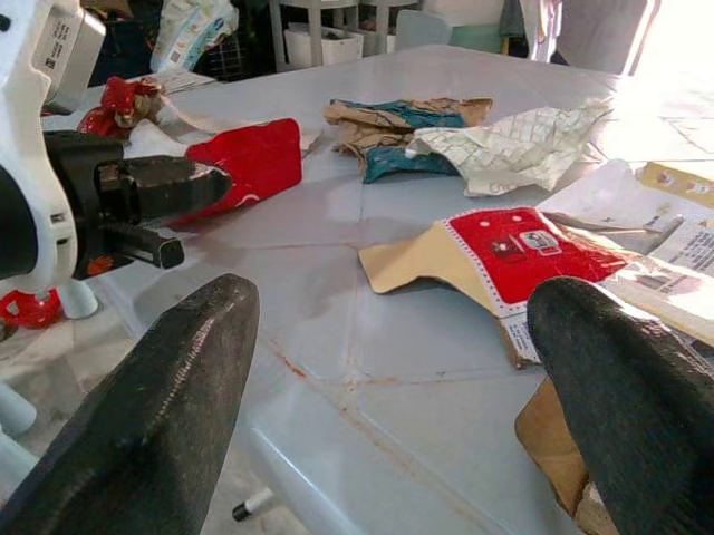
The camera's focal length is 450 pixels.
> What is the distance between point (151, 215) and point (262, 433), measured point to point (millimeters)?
Approx. 114mm
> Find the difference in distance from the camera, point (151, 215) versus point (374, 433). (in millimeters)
Approx. 40mm
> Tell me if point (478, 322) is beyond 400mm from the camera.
No
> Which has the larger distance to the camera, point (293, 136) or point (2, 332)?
Point (2, 332)
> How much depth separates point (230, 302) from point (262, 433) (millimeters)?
Approx. 85mm
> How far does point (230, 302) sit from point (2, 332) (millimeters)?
Approx. 1397mm
